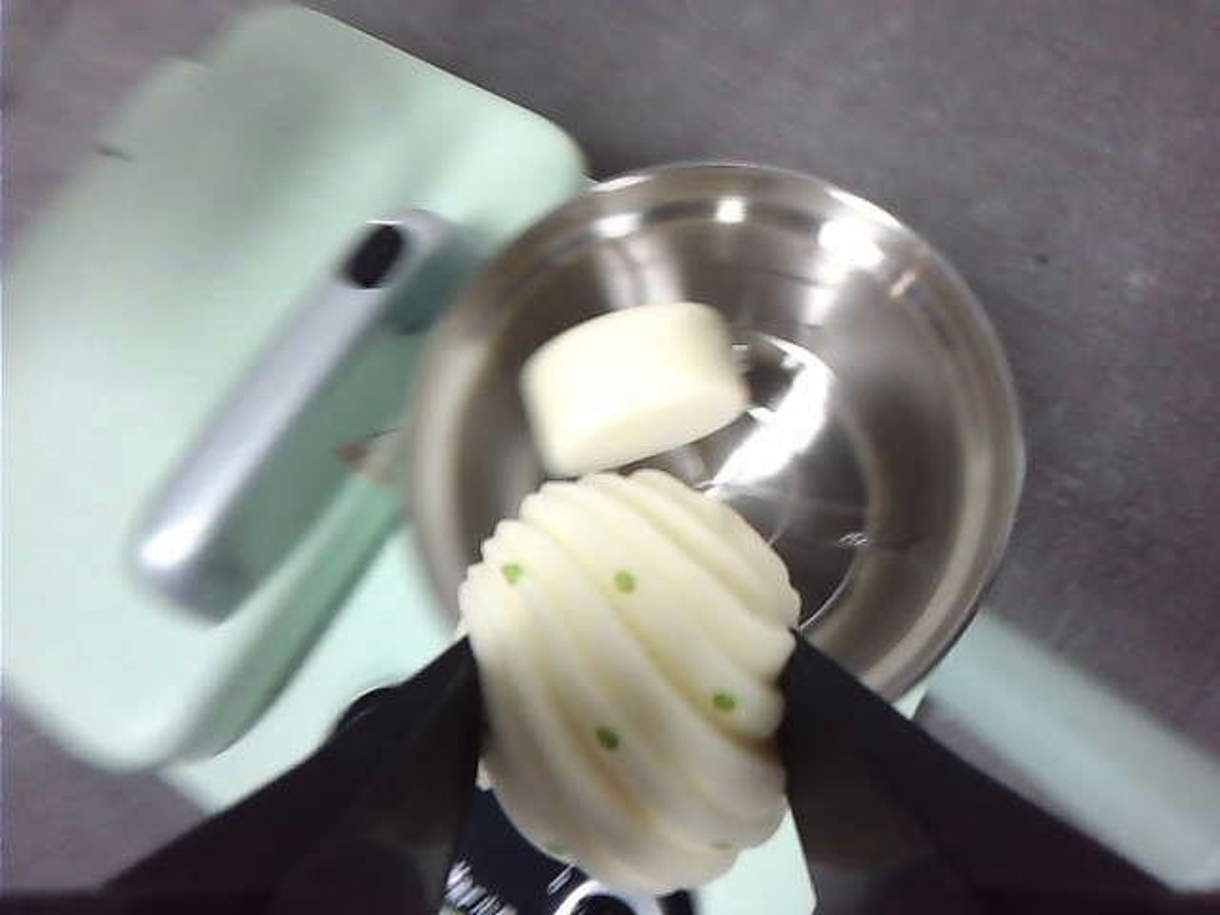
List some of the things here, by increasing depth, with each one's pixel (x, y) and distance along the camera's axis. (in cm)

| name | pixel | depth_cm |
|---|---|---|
| white block | [620, 387] | 23.6 |
| metal bowl | [822, 273] | 23.6 |

